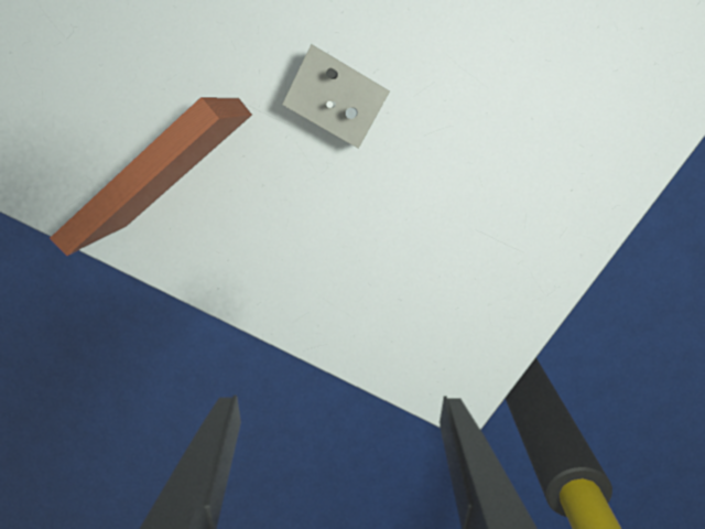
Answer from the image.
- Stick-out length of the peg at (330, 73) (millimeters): 27 mm
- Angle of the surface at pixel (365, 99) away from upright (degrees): 90 degrees
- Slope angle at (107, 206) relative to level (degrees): 0 degrees
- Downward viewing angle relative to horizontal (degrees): 71 degrees
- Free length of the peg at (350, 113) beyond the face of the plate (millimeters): 29 mm
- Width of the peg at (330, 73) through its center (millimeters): 9 mm
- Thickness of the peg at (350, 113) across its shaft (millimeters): 10 mm
